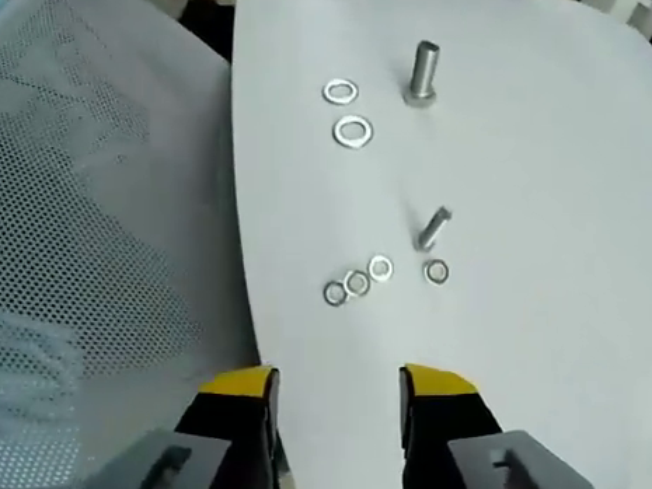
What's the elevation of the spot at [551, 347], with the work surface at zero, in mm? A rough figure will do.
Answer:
about 0 mm
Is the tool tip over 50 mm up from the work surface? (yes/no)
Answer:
yes
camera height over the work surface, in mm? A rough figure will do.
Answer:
about 216 mm
